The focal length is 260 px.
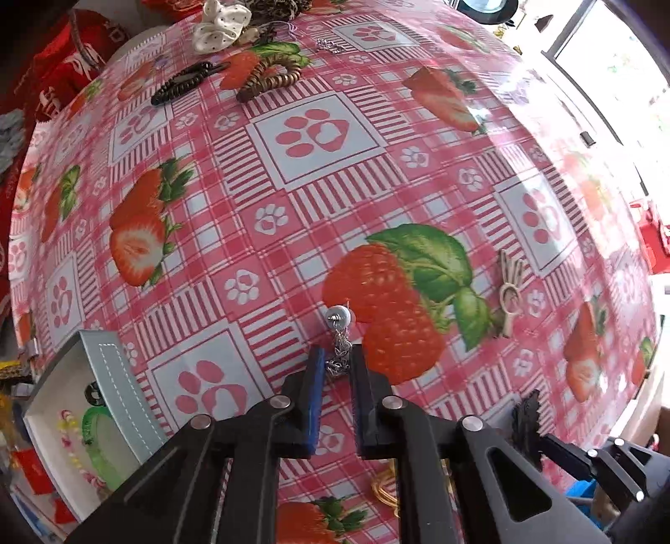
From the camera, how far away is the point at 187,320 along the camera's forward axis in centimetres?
12.7

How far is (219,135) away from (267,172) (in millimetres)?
55

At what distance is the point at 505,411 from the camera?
0.125 m

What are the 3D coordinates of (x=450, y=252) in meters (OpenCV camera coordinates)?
(0.065, -0.019, 0.137)

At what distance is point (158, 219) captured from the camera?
0.443 ft

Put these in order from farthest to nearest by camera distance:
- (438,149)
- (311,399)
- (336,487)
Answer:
(438,149)
(336,487)
(311,399)

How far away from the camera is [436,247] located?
0.137 m

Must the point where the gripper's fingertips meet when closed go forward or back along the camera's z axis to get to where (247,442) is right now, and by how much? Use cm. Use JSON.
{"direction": "back", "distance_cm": 7.3}

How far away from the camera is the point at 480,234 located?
0.459 ft

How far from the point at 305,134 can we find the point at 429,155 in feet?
0.269

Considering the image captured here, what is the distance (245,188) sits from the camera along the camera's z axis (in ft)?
0.457

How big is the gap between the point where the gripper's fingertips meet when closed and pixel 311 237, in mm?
63

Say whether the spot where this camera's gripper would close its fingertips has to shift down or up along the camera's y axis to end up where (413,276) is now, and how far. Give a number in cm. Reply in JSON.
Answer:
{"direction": "up", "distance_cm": 4.0}

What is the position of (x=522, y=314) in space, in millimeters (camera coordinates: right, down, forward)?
(118, 18, 133)

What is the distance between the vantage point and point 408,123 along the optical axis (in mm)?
151

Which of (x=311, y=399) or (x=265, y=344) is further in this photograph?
(x=265, y=344)

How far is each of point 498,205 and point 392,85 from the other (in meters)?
0.125

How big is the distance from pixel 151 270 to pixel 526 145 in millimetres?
302

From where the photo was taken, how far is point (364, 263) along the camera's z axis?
0.135 metres

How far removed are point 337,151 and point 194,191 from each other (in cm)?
9.3

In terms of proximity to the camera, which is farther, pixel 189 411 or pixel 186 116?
pixel 186 116

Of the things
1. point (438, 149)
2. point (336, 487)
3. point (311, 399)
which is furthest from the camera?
point (438, 149)

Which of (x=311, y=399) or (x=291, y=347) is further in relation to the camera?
(x=291, y=347)

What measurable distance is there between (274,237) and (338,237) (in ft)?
0.114

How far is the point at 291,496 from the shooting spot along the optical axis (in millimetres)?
114

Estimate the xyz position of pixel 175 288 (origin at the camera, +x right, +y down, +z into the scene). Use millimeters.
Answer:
(-94, 2, 129)

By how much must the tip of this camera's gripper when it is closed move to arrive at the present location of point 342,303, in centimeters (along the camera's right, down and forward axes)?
(0.3, -2.6, 0.1)
